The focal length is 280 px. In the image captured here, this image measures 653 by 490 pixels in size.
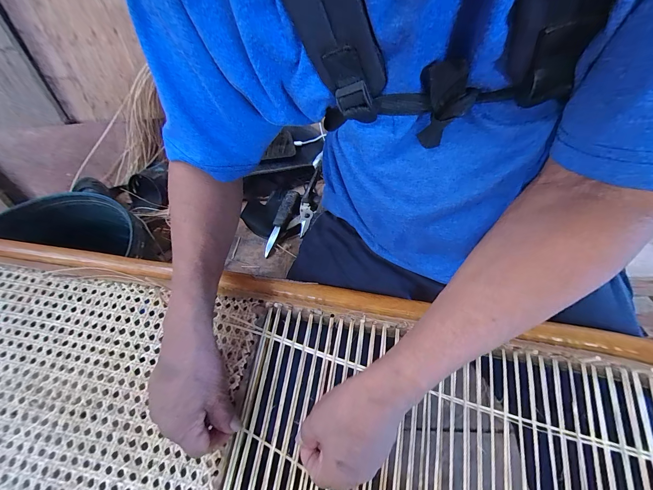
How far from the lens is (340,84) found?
0.216 metres

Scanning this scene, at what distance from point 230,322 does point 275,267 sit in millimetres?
142

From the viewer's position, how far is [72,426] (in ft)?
0.985

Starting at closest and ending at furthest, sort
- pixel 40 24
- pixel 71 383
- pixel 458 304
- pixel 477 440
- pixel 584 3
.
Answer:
pixel 584 3 < pixel 458 304 < pixel 477 440 < pixel 71 383 < pixel 40 24

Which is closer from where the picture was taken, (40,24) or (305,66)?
(305,66)

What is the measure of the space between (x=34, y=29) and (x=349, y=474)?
121.9 cm

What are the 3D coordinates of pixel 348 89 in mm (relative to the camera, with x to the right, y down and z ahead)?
(17, -120, 215)

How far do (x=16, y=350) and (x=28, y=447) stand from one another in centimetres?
11.2

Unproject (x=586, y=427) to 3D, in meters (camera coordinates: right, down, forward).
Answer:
(0.259, 0.182, 0.277)

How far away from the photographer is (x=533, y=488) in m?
0.261

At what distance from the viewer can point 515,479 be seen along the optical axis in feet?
0.869

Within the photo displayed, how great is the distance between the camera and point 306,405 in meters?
0.300

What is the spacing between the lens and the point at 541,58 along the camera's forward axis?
0.537 ft

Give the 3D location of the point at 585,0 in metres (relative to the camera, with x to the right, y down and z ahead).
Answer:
(0.127, -0.120, 0.136)

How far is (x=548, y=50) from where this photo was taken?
15.9cm

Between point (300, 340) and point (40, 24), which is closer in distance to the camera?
point (300, 340)

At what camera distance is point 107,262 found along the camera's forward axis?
37.9 cm

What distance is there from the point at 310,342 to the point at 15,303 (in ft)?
1.281

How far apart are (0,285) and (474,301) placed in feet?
1.886

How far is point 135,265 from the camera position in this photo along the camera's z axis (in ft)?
1.228

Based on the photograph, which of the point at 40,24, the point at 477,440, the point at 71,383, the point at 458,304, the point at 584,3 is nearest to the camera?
the point at 584,3

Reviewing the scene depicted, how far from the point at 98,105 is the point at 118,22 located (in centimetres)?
25.9
